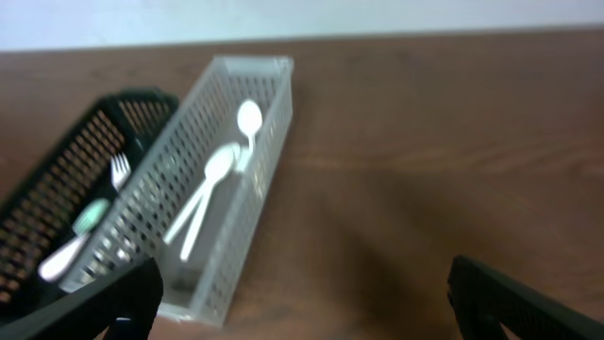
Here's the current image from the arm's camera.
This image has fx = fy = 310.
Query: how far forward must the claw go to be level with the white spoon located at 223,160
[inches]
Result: 12.7
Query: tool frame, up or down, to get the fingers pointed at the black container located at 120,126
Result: down
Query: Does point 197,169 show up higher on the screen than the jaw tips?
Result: yes
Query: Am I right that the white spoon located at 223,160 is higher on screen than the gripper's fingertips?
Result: yes
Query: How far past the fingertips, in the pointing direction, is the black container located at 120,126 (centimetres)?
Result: 35.3
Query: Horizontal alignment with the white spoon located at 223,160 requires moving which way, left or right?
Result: left
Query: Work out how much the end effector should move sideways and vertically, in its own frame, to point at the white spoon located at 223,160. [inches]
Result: left by 4.3 / down by 3.8
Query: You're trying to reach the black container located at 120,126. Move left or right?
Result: left
